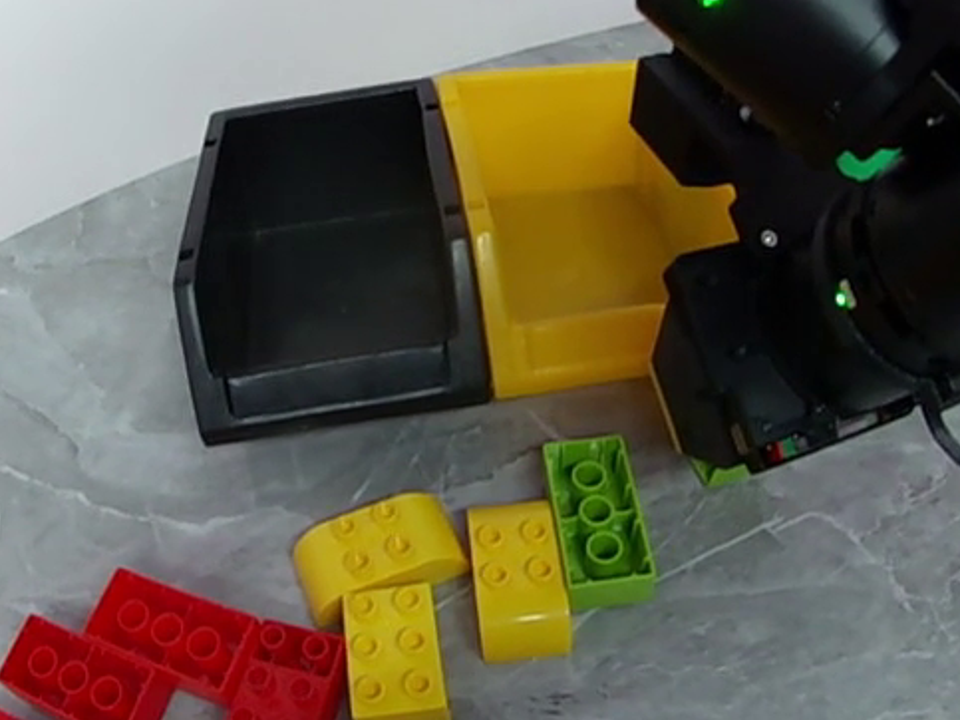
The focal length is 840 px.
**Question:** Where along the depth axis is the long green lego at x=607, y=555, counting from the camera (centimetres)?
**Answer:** 30.3 cm

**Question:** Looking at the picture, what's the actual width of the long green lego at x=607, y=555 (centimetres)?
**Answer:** 3.0 cm

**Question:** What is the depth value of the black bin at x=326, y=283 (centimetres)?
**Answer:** 42.5 cm

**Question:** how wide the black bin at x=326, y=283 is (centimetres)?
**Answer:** 11.8 cm

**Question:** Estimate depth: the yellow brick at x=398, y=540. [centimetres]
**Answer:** 30.1 cm

